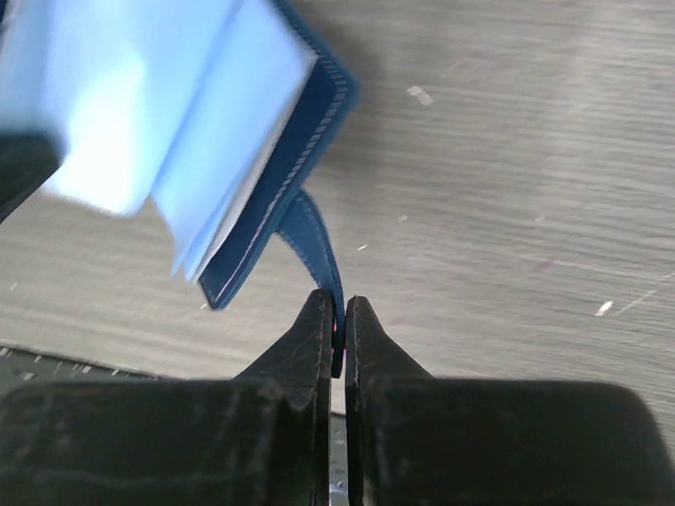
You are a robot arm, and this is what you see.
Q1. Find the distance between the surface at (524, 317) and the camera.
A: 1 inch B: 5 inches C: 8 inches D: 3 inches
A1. C

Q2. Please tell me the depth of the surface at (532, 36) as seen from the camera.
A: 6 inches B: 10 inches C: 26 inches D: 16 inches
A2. A

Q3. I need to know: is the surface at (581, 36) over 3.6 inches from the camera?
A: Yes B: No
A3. A

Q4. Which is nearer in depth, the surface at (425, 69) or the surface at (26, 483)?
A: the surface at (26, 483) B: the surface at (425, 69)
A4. A

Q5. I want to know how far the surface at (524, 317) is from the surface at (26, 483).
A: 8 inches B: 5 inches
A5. A

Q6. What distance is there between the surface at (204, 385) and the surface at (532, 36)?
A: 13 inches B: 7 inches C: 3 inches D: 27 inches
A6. B

